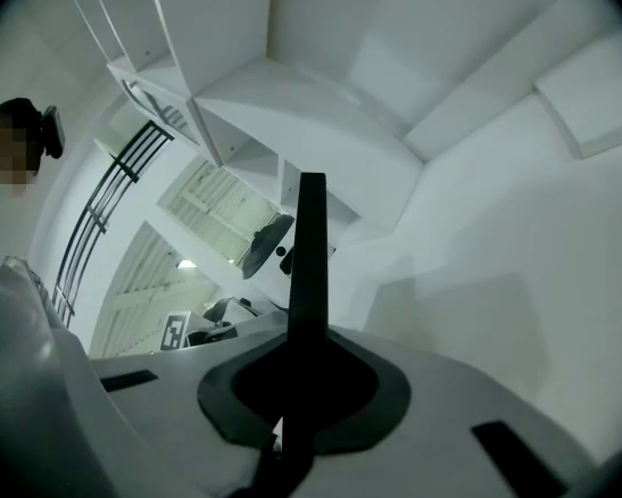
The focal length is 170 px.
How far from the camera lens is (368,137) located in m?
0.307

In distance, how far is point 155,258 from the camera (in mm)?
1962

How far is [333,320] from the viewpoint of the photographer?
0.300m

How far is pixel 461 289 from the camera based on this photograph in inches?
4.83

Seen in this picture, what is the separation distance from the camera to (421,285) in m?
0.171

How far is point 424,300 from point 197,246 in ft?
5.669

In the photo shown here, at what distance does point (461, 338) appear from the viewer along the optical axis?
0.324 feet

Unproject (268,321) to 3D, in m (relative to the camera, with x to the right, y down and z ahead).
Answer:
(-0.046, 0.079, 0.180)

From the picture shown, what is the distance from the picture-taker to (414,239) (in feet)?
0.752

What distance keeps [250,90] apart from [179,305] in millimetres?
3669

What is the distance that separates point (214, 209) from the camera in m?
2.541

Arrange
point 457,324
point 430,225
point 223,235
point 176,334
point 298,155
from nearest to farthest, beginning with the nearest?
1. point 457,324
2. point 176,334
3. point 430,225
4. point 298,155
5. point 223,235

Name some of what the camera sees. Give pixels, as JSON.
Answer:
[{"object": "thin dark strip", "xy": [309, 248]}]

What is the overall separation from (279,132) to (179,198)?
2166mm

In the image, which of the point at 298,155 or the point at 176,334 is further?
the point at 298,155

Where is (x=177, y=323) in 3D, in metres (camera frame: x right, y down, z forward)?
(-0.173, 0.100, 0.184)

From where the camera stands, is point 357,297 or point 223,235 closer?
point 357,297

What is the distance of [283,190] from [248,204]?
3.282 metres
